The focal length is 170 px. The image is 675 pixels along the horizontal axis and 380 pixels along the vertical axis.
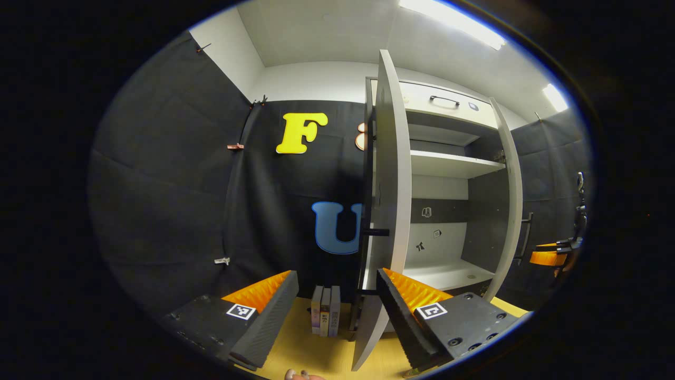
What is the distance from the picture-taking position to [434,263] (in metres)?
0.61

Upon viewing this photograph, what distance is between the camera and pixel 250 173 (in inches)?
31.61

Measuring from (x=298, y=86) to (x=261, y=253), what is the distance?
1319 millimetres

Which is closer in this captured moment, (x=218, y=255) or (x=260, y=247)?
(x=218, y=255)

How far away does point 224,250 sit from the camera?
2.098ft

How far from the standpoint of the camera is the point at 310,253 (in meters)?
0.84

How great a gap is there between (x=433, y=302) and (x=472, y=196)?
0.77 meters

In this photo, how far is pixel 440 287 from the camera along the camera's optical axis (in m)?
0.38

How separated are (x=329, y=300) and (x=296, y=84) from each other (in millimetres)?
1492

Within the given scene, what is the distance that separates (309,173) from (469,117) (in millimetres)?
808

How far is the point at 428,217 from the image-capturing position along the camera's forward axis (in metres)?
0.65

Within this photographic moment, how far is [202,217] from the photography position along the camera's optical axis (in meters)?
0.52

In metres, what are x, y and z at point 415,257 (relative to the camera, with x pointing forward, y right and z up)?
(0.647, 0.356, -0.332)

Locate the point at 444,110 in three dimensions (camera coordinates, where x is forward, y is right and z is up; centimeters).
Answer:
(41.8, 36.3, 31.6)

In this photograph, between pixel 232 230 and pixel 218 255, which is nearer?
pixel 218 255

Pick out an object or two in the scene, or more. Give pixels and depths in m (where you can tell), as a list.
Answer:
- cabinet [448, 174]: 0.606 m
- table [316, 353]

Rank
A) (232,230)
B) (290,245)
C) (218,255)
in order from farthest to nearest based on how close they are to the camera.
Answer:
(290,245), (232,230), (218,255)

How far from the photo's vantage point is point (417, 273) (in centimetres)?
52.7
